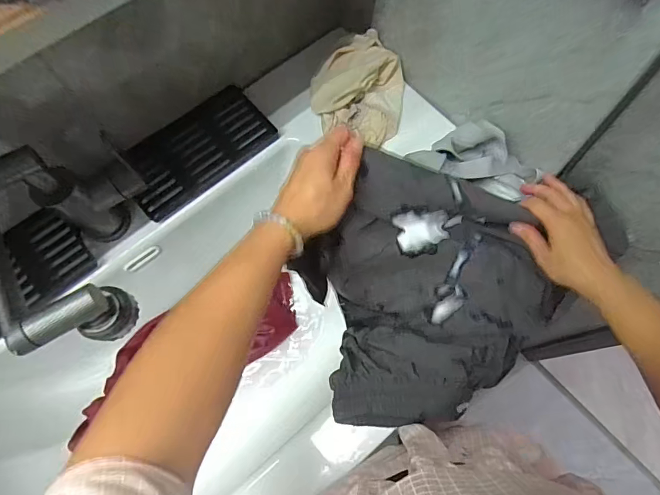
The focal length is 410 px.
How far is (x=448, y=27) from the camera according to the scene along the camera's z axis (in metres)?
0.476

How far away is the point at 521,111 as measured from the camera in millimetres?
465

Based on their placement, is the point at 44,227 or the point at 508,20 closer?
the point at 508,20

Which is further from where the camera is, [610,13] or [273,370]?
[273,370]

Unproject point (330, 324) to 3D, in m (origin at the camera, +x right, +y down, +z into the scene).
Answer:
(0.002, 0.120, 0.643)

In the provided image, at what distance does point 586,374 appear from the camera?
44.26 inches

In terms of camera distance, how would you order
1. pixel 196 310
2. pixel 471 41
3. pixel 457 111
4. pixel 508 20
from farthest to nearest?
pixel 457 111
pixel 471 41
pixel 508 20
pixel 196 310

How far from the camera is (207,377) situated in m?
0.275

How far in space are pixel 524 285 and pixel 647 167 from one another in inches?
8.53

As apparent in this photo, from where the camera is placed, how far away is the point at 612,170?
0.514m

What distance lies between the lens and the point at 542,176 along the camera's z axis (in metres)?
0.477

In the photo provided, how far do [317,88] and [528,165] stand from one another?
311 mm

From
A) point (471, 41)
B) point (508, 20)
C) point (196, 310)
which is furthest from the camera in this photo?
point (471, 41)

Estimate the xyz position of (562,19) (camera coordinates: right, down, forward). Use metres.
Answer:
(0.208, -0.204, 0.349)

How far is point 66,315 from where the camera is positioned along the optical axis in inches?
14.21

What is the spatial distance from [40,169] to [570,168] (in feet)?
2.125

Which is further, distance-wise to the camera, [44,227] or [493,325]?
[44,227]

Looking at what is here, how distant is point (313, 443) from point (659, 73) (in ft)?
1.879

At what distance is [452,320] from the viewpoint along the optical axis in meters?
0.457

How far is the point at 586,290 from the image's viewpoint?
15.07 inches

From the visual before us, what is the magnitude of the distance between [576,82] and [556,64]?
2.7 centimetres

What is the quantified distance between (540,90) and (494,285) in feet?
0.716

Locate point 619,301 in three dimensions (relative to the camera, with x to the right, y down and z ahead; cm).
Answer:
(27.0, 5.0, 35.6)
